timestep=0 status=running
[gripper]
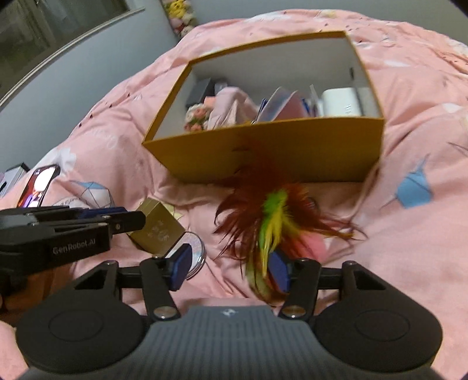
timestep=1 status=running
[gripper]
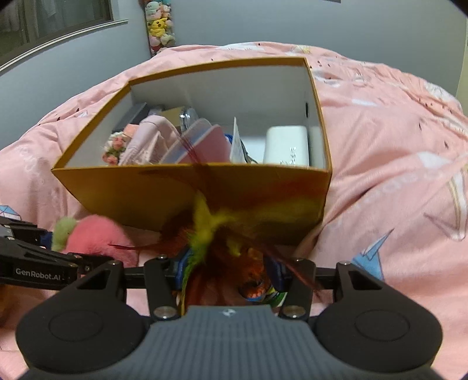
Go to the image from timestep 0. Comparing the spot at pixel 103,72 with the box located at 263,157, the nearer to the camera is the box located at 263,157.
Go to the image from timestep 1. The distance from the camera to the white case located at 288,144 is 26.3 centimetres.
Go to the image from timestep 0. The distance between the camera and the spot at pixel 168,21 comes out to 164.5 centimetres.
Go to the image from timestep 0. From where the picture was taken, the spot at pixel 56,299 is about 4.8 centimetres away.
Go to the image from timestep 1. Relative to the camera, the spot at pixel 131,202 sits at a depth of 20.6 centimetres.
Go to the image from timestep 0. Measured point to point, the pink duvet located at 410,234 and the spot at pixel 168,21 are 250.8 centimetres apart.
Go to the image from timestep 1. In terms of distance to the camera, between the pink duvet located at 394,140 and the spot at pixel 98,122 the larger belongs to the spot at pixel 98,122.
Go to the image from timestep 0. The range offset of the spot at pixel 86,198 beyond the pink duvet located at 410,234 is 16.1 centimetres.
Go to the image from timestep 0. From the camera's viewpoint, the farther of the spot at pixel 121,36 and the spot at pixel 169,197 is the spot at pixel 121,36.
